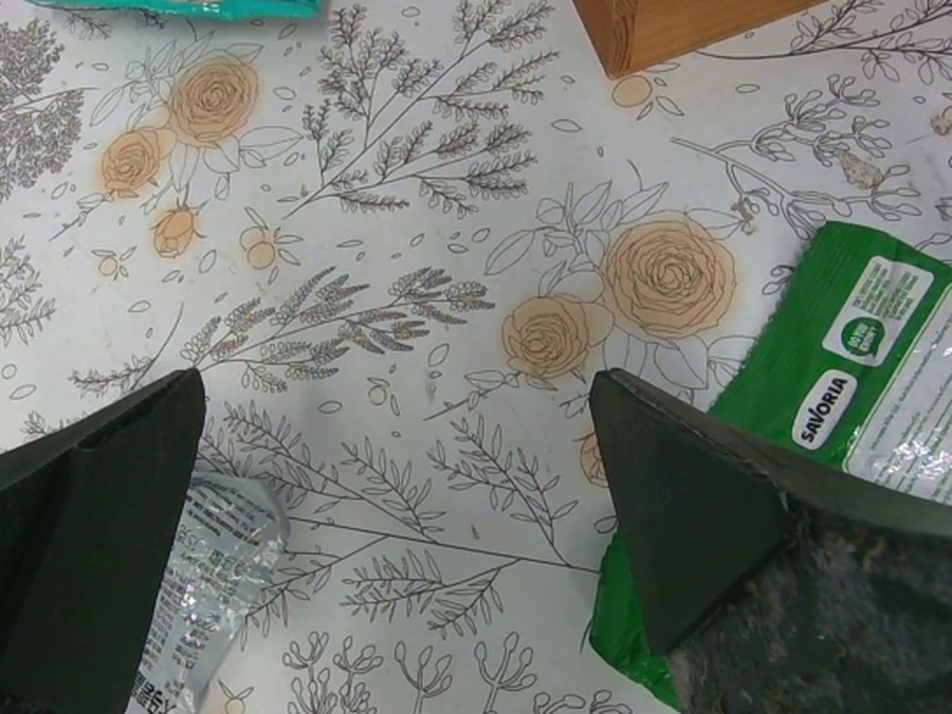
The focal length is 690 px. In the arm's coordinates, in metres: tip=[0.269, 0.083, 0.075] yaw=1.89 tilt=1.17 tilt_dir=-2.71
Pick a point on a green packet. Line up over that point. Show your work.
Green packet: pixel (844, 381)
Where the gripper would land: (458, 423)
Gap right in the picture ≈ 0.104 m
Gap up in the picture ≈ 0.007 m
Picture right, in the arm's axes = (cos(yaw), sin(yaw)) = (cos(1.89), sin(1.89)) = (-0.314, 0.949)
Picture up, in the arm's axes = (-sin(yaw), cos(yaw)) = (-0.949, -0.314)
Move = gap right × picture right + gap up × picture up = 0.104 × (-0.314, 0.949) + 0.007 × (-0.949, -0.314) = (-0.039, 0.096) m
New position = tip + move = (0.269, 0.083) + (-0.039, 0.096) = (0.230, 0.179) m
Distance to move = √((-0.039)² + 0.096²) = 0.104 m
Lined up to begin with (within 0.02 m)? 0.104 ≥ 0.02, so no
